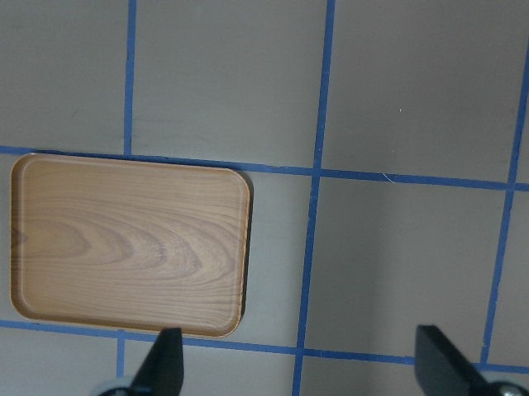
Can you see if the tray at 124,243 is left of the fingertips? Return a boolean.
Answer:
true
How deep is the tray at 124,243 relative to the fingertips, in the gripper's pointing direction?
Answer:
340 mm
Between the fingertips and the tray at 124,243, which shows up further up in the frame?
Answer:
the tray at 124,243
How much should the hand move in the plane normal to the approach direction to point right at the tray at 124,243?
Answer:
202 mm left / 40 mm down
